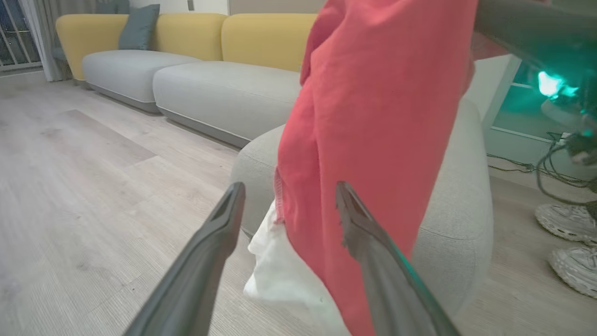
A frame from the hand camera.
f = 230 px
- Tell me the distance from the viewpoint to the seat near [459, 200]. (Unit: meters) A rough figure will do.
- 0.40 m from the camera.
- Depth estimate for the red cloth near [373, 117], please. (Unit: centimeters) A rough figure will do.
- The red cloth near [373, 117] sits about 14 cm away.
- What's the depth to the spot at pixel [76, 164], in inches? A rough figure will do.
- Somewhere near 44 in.
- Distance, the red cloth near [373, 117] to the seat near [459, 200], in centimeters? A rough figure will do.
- Straight line: 37 cm.
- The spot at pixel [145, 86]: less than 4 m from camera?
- Yes
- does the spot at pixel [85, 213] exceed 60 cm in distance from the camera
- Yes
